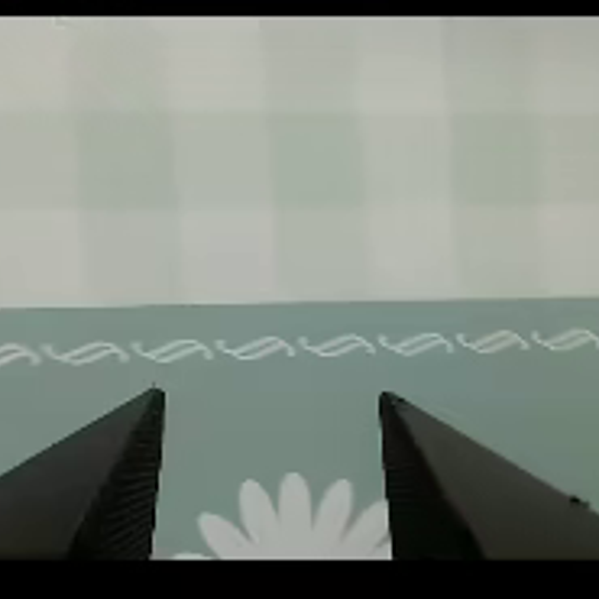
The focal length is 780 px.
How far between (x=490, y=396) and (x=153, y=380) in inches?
5.83

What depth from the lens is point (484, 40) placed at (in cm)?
33.7

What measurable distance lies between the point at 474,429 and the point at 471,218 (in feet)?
0.307

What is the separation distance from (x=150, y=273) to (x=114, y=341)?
3.2 cm

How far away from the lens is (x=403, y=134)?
33.5 centimetres

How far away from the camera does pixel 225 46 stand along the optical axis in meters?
0.321

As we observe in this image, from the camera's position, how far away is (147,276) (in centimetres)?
32.2

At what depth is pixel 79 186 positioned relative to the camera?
0.315 m

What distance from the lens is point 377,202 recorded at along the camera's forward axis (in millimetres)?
335

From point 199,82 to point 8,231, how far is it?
9.9 cm

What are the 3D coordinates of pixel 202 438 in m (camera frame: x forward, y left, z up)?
(0.329, 0.041, -0.059)

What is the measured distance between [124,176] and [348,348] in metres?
0.119

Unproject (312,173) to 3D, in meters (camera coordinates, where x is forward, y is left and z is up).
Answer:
(0.330, -0.005, 0.054)

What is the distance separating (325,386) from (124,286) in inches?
3.75

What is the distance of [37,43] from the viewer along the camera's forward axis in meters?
0.310

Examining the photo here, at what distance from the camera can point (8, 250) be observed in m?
0.313

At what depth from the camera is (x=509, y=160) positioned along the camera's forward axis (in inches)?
13.49

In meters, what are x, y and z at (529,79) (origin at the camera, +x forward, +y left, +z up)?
(0.341, -0.100, 0.096)
